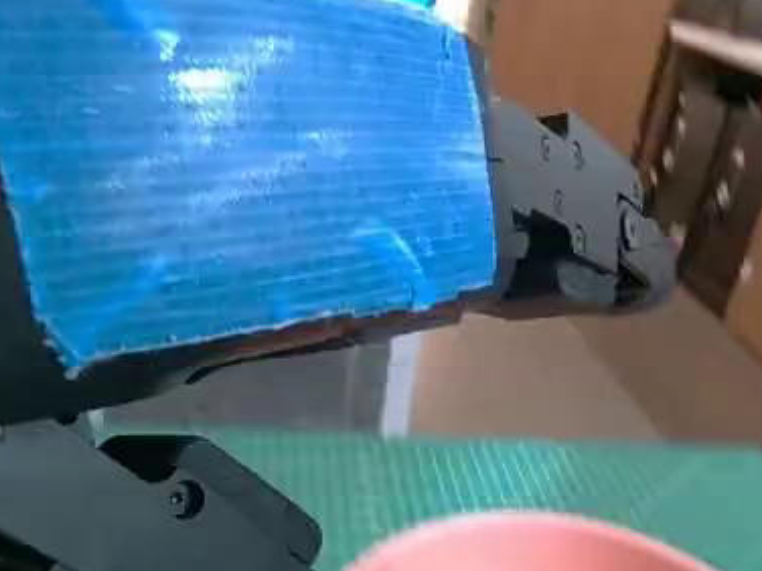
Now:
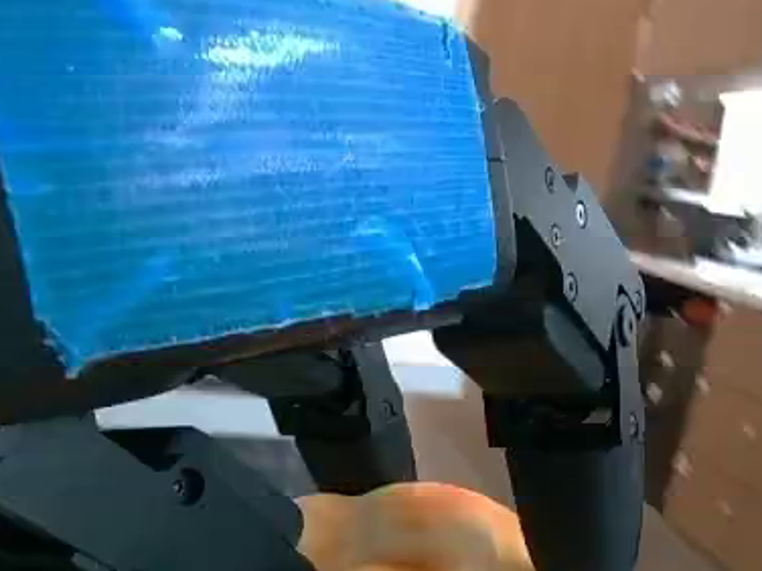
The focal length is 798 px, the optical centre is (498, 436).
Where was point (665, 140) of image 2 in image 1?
out of view
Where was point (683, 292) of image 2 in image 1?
out of view
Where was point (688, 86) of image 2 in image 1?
out of view
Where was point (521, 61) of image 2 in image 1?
out of view
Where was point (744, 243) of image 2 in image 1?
out of view
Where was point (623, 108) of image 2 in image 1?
out of view
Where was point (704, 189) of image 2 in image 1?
out of view
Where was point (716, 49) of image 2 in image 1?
out of view
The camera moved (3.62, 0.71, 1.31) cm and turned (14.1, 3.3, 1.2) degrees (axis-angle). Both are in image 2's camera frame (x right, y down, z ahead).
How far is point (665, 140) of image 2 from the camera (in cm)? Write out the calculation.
Same point in image 1: out of view, so can't triangulate
Estimated depth ≈ 321.8 cm
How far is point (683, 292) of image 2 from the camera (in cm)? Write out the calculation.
Same point in image 1: out of view, so can't triangulate
Estimated depth ≈ 264.6 cm
